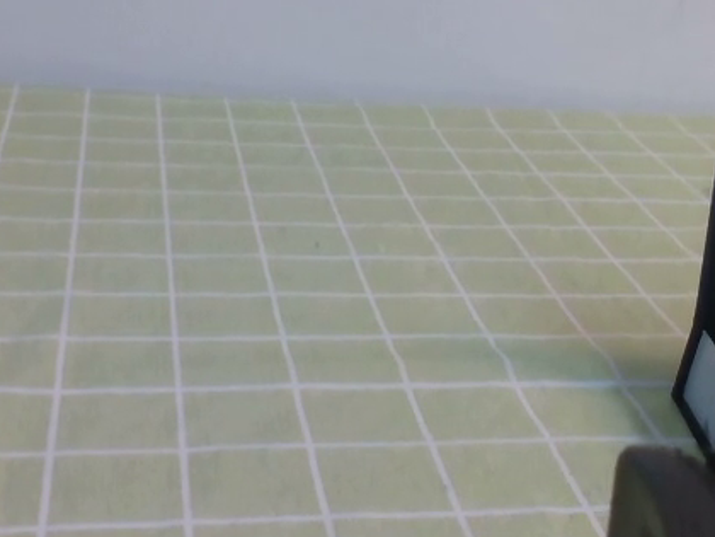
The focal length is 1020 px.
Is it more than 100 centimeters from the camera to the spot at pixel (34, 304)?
no

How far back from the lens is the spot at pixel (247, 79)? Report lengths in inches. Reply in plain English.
The camera sees the spot at pixel (247, 79) at a depth of 29.4 inches.

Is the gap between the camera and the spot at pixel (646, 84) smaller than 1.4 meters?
yes

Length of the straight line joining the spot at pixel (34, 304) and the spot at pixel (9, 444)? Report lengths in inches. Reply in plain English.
distance from the spot at pixel (34, 304) to the spot at pixel (9, 444) is roughly 4.2 inches

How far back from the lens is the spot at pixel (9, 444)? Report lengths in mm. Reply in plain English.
The spot at pixel (9, 444) sits 383 millimeters from the camera.

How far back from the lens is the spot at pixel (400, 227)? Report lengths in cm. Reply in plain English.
Along the camera's viewing axis, the spot at pixel (400, 227) is 59.9 centimeters out.

